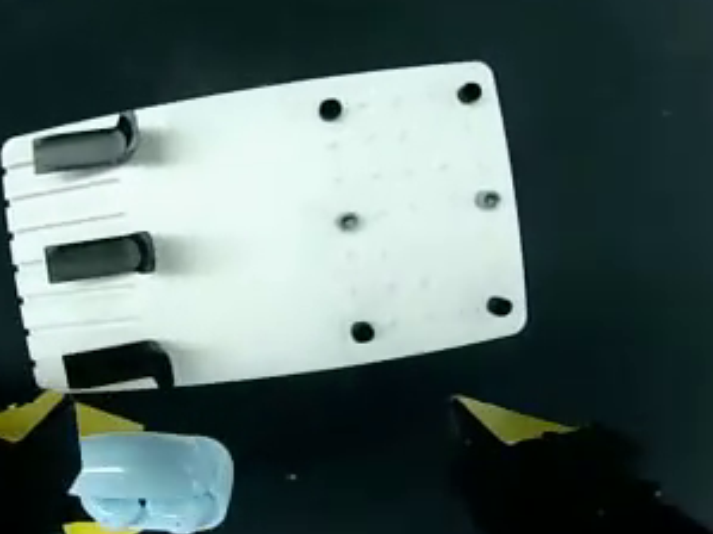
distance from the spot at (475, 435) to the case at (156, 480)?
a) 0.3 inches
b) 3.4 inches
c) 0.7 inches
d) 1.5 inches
b) 3.4 inches

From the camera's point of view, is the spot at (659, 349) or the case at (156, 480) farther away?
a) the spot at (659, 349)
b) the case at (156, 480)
a) the spot at (659, 349)

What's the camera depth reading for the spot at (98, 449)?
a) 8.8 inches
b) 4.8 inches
b) 4.8 inches

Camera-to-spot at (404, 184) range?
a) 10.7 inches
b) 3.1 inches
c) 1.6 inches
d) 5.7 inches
a) 10.7 inches

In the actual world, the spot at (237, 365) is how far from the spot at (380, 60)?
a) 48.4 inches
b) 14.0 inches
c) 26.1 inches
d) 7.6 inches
d) 7.6 inches

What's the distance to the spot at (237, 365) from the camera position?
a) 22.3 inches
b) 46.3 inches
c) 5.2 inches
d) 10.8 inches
d) 10.8 inches

